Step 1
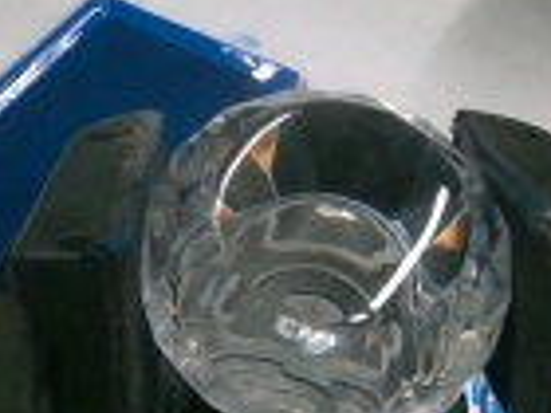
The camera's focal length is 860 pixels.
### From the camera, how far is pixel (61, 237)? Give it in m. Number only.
0.083

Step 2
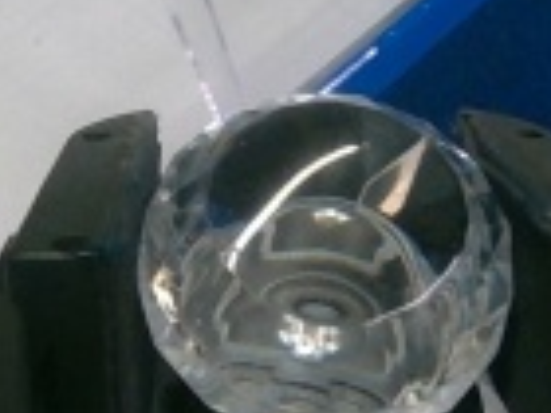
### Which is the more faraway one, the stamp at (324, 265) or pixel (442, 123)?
pixel (442, 123)

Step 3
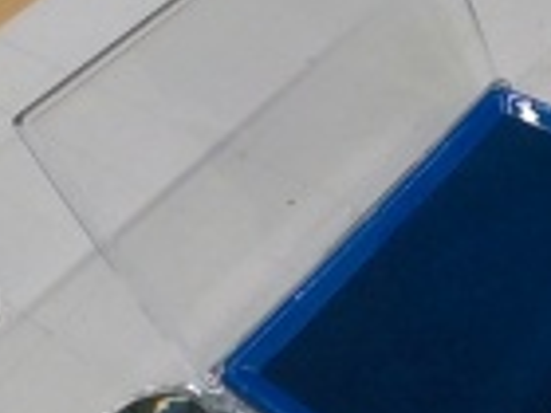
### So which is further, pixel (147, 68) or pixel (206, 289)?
pixel (206, 289)

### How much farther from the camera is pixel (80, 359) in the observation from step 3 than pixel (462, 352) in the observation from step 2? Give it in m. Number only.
0.164

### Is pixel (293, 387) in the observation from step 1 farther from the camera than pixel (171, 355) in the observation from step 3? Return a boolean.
false

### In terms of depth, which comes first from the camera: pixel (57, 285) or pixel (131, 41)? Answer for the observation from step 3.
pixel (131, 41)

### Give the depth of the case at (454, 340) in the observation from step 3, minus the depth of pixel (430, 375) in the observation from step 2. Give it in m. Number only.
0.131

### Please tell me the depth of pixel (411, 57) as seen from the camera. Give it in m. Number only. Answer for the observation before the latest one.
0.160

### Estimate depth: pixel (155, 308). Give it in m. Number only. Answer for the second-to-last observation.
0.088

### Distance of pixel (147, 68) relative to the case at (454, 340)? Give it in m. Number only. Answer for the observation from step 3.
0.102

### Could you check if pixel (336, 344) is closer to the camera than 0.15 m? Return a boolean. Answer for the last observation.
false

